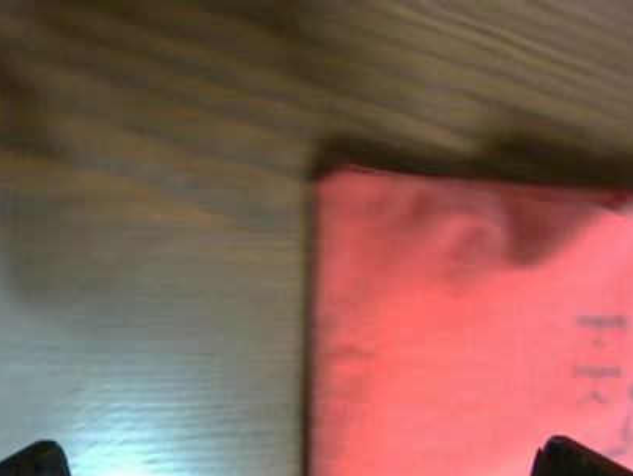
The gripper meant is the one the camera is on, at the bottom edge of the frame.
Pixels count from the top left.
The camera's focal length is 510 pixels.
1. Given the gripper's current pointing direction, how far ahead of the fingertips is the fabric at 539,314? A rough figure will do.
14 centimetres
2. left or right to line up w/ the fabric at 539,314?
Right
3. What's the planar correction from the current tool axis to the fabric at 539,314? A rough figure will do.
Right by 11 centimetres / down by 5 centimetres
